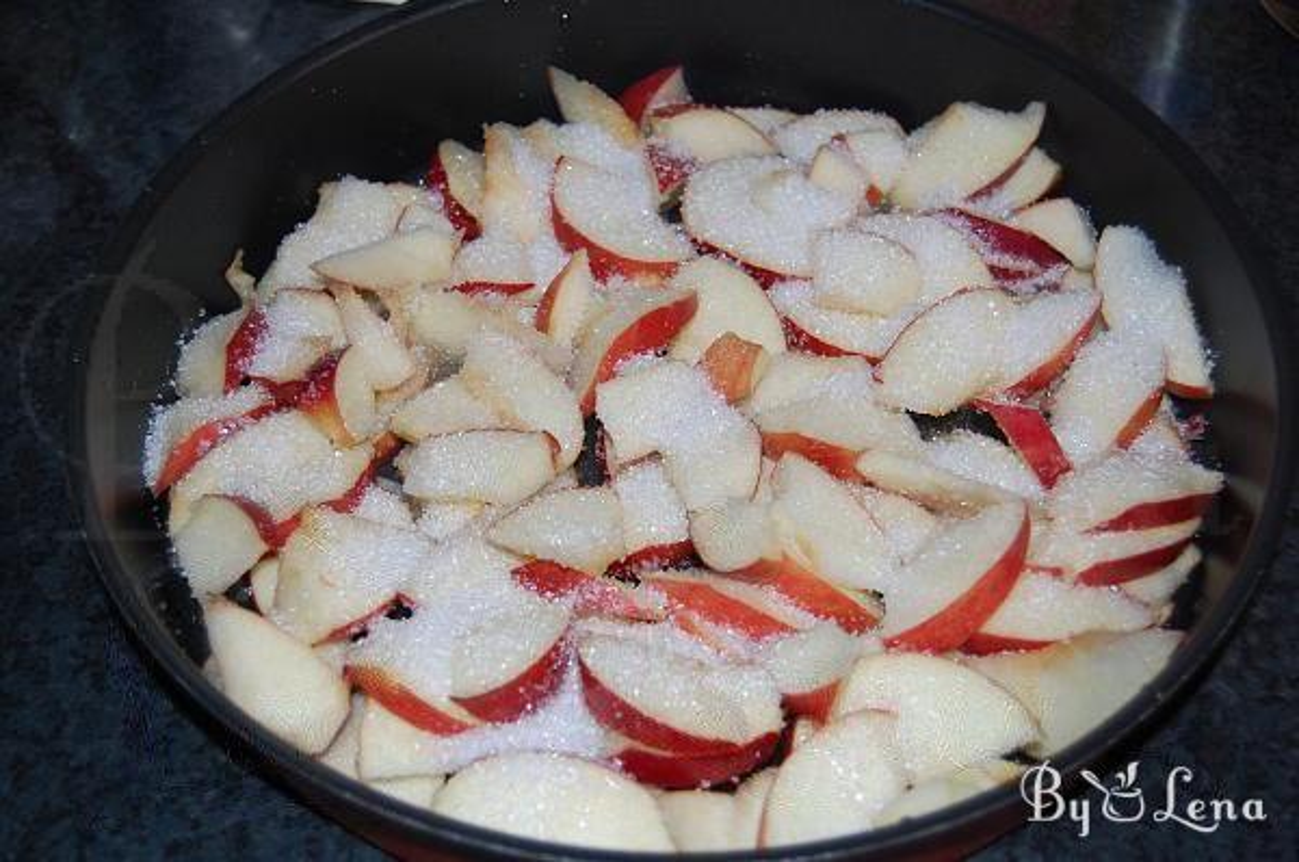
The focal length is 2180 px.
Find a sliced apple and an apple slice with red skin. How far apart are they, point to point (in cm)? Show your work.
Sliced apple: at (555, 802), depth ≈ 55.0 cm
Apple slice with red skin: at (676, 698), depth ≈ 56.6 cm
Offset in the image plane ≈ 3.9 cm
Depth offset = 56.6 - 55.0 = 1.6 cm
Total distance = √(offset in the image plane² + depth offset²) = √(3.9² + 1.6²) = 4.2 cm
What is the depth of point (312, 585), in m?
0.603
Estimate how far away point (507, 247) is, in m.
0.693
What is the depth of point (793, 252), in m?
0.687
